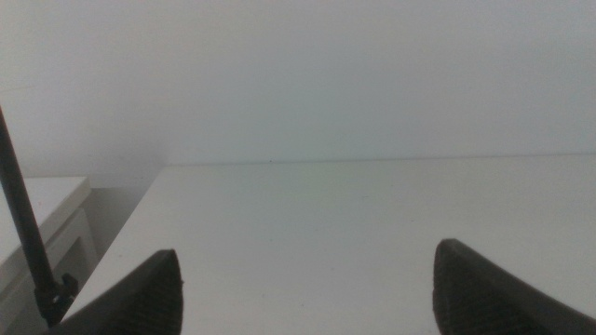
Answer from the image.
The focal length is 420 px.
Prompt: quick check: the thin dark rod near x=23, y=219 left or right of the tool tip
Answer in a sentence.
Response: Measured against the claw, the thin dark rod near x=23, y=219 lies left.

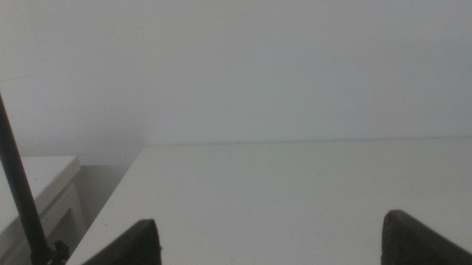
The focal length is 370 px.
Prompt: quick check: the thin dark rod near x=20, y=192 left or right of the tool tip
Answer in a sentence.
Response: Measured against the claw, the thin dark rod near x=20, y=192 lies left.

